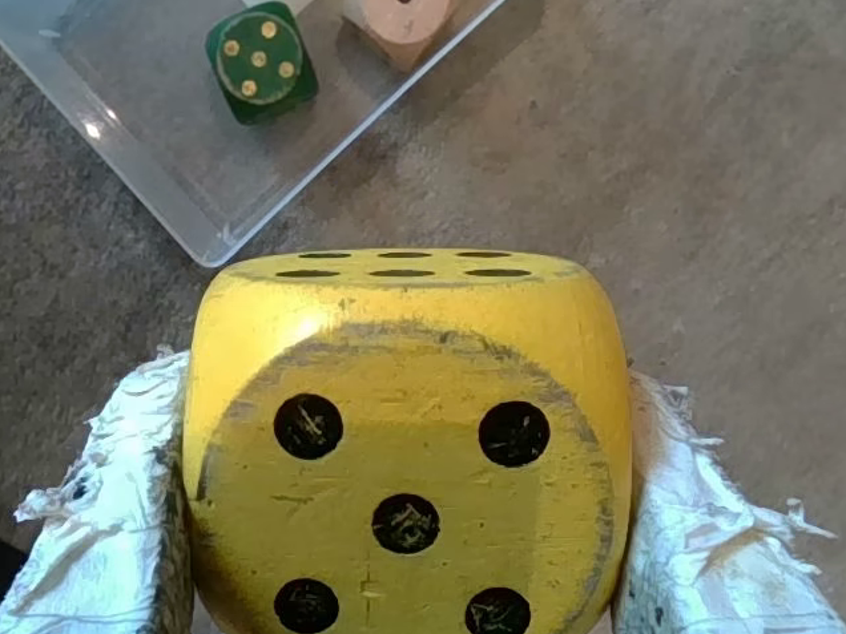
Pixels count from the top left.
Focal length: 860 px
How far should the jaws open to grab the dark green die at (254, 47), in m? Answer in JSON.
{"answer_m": 0.048}
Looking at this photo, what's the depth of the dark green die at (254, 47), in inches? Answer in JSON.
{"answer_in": 17.7}
